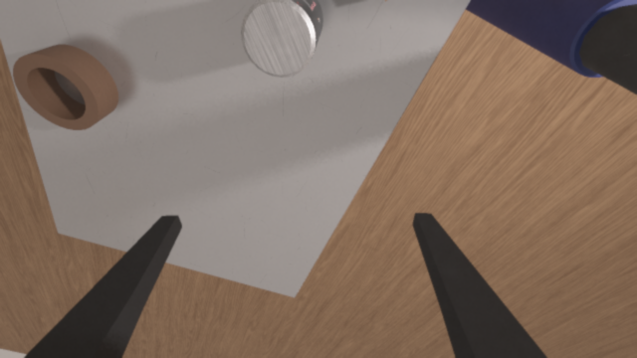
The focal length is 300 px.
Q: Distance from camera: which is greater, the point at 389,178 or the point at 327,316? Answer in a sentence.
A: That's the point at 327,316.
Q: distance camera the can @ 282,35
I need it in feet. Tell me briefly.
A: Maybe 1.0 feet.
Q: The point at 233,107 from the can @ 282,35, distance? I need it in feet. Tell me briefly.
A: approx 0.7 feet
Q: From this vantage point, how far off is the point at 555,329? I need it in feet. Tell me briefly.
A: Maybe 7.1 feet.
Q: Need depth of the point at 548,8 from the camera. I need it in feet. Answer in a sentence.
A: That's 1.3 feet.
